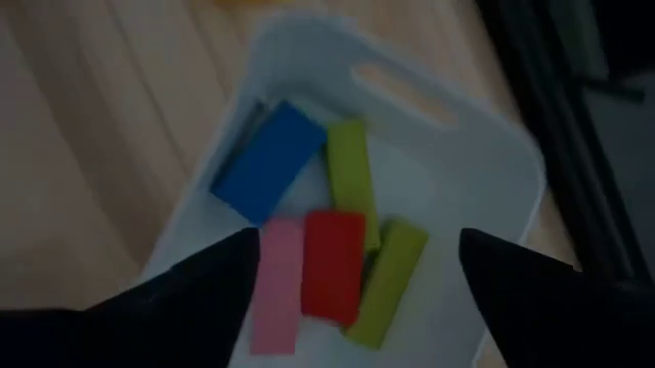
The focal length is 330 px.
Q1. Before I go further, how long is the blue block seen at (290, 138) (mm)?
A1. 59 mm.

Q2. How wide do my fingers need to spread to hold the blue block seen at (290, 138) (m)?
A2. 0.029 m.

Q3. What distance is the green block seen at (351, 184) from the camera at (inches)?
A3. 7.6 in.

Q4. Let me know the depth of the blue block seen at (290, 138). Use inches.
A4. 6.8 in.

